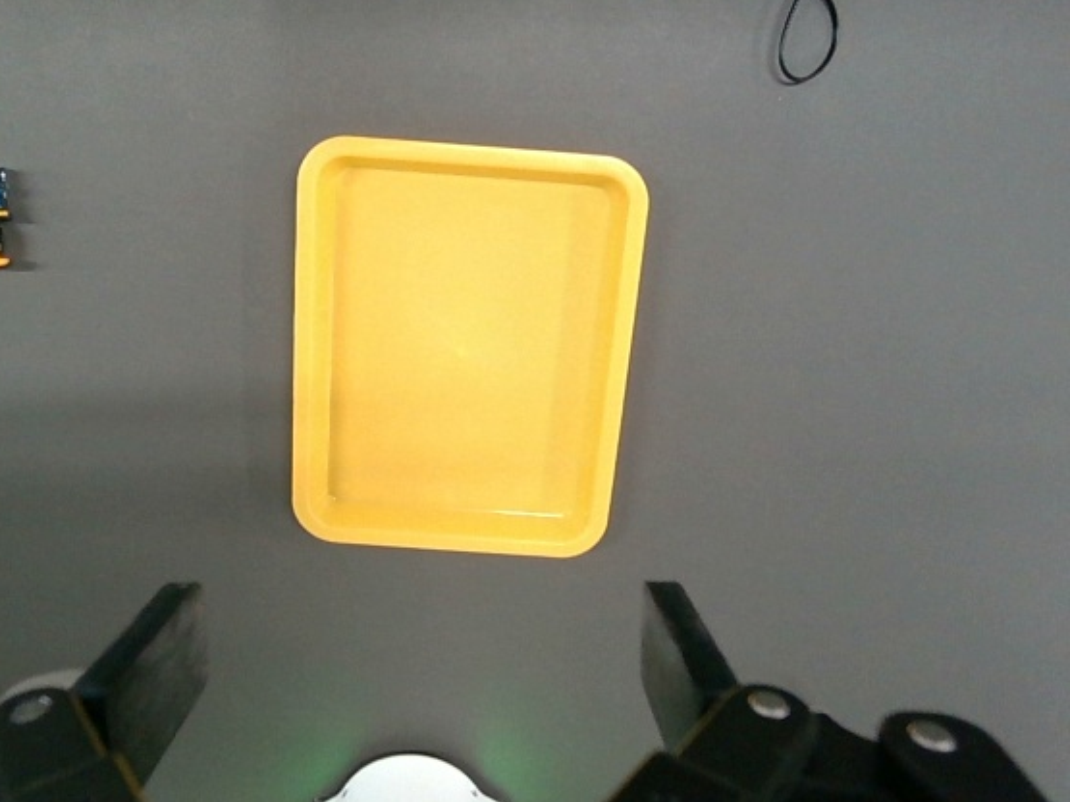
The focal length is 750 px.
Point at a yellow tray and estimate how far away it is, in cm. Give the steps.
Location: (467, 274)
Opposite edges: (447, 548), (476, 148)
Apparent size = sqrt((476 - 447)^2 + (548 - 148)^2) = 401 px
True size: about 33.4 cm
Distance from the camera = focal length * true size / apparent size = 750 * 33.4 / 401 = 62.5 cm
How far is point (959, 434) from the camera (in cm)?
63.9
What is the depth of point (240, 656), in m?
0.70
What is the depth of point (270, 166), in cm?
59.0
